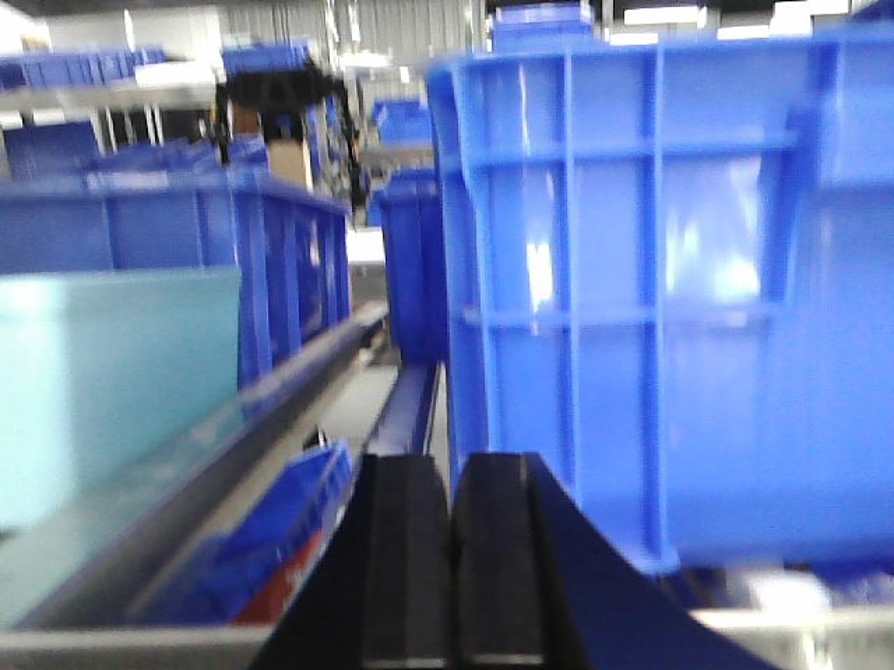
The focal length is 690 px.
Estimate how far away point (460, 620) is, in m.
0.076
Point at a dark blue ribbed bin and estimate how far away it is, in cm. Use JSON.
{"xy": [671, 279], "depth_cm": 22.5}
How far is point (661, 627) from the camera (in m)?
0.070
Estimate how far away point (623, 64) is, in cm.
20.4
